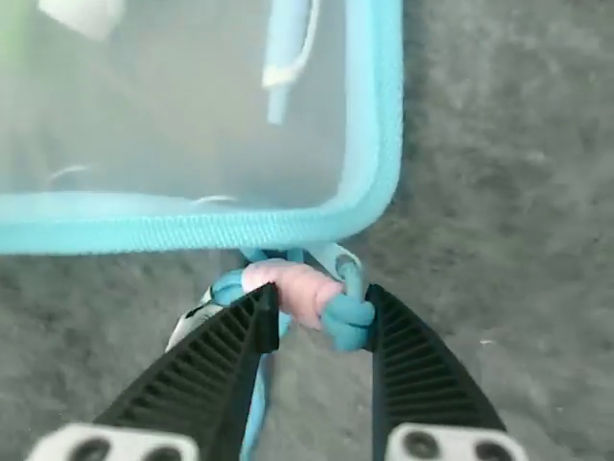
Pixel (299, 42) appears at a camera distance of 5.6 inches.
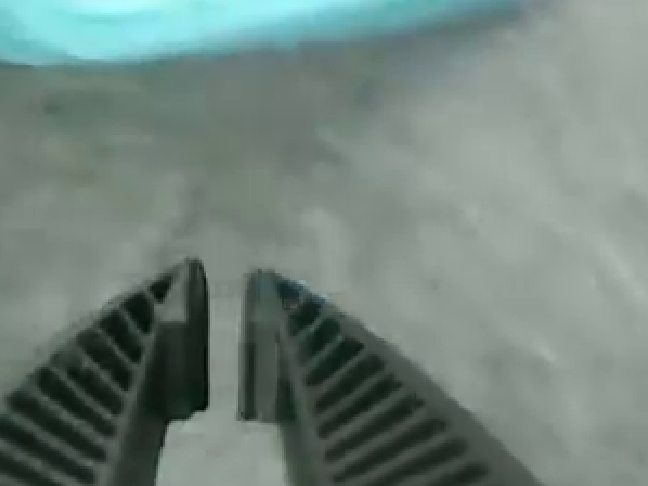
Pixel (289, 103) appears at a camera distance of 10.3 inches.
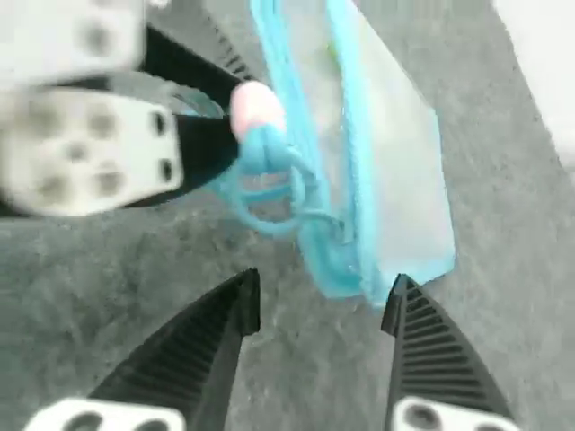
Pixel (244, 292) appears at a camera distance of 4.7 inches.
